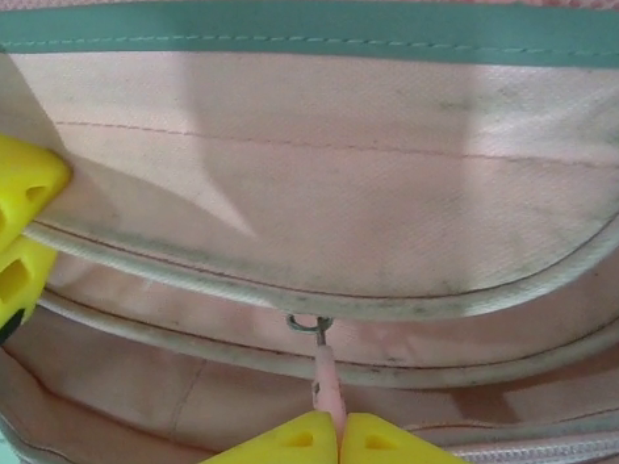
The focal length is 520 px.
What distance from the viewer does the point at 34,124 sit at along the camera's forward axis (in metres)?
0.13

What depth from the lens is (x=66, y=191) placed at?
5.14 inches

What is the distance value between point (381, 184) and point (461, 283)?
0.090 feet

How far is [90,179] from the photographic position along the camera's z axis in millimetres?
128

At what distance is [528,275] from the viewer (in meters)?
0.10

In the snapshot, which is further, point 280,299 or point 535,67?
point 280,299

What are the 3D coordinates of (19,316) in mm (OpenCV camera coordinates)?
(-74, 21, 134)

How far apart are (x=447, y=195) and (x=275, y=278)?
0.144 feet

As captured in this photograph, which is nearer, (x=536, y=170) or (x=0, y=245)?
(x=536, y=170)

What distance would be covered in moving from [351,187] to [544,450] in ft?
0.24

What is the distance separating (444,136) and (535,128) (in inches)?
0.67

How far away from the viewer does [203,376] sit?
153mm

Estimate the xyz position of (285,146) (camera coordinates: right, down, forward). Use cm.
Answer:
(-0.5, -1.8, 11.0)

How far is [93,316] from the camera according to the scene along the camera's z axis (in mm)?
151

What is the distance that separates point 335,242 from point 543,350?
5.9cm

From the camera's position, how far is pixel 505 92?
9.6 centimetres

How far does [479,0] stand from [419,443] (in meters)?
0.08

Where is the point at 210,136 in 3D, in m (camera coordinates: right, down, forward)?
(-0.021, -0.021, 0.114)

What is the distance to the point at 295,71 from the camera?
10.4 cm

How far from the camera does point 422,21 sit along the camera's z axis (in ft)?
0.31

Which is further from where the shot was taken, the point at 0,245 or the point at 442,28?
the point at 0,245
